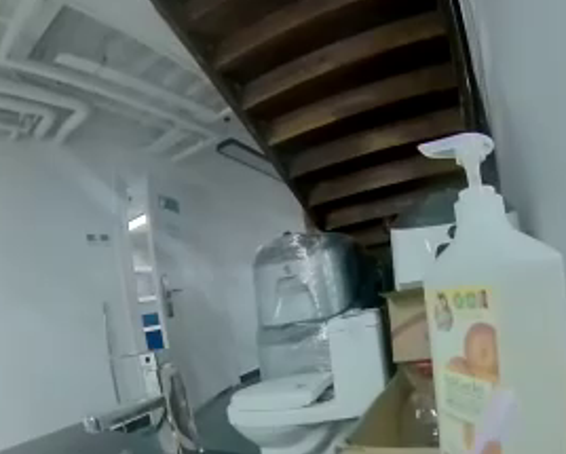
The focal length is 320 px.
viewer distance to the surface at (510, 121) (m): 1.3
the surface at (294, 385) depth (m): 1.1
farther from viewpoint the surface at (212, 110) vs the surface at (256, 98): surface at (212, 110)
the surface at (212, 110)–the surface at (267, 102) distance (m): 0.9
